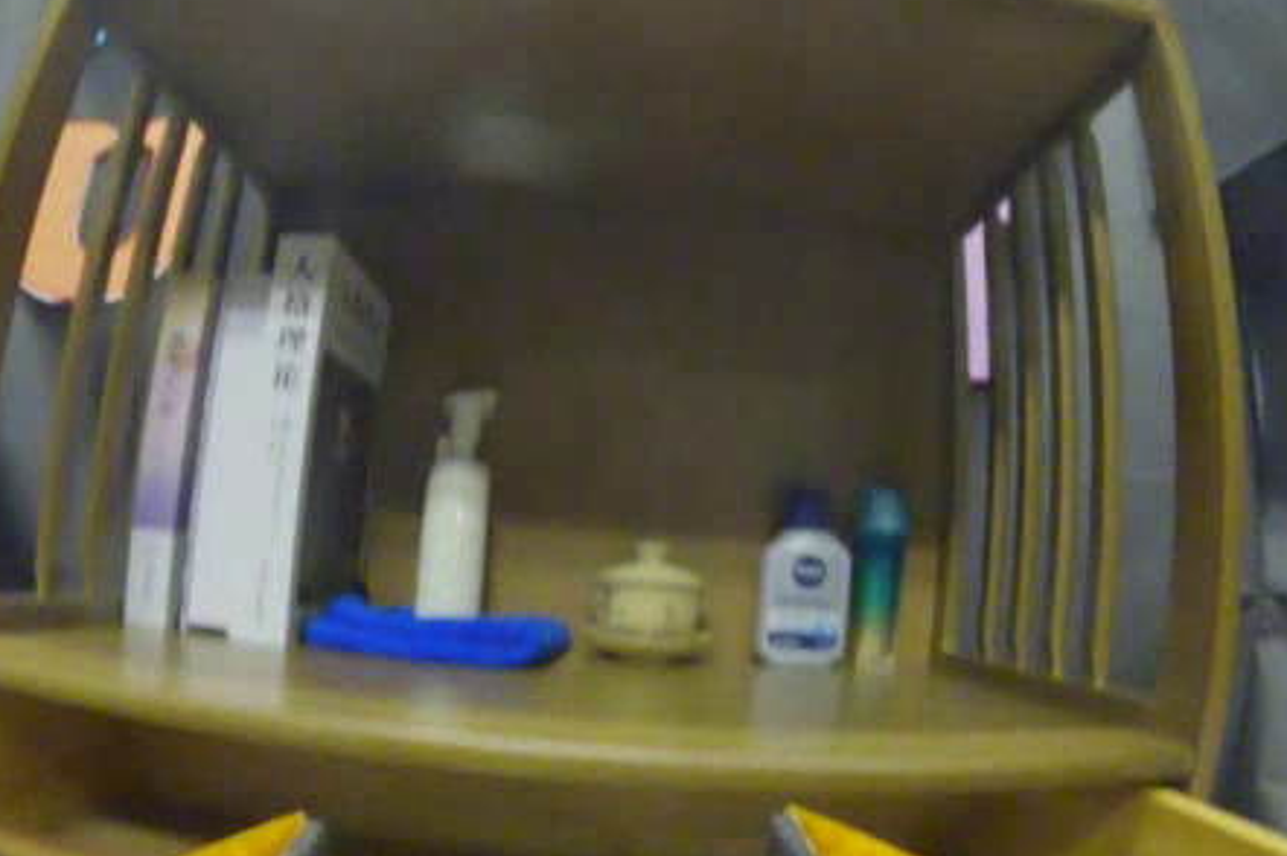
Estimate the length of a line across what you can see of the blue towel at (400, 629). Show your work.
Actual size ≈ 14.8 cm
Edges: (311, 619), (565, 649)
Apparent size = √((565 - 311)² + (649 - 619)²) = 256 px
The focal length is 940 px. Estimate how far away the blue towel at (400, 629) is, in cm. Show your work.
Distance from the camera = focal length · actual size / apparent size = 940 · 14.8 / 256 = 54.3 cm
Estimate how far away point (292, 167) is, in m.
0.625
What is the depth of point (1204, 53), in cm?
84.5
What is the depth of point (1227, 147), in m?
0.832
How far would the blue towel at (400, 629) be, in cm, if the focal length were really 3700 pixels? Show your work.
Distance from the camera = focal length · actual size / apparent size = 3700 · 14.8 / 256 = 213.9 cm
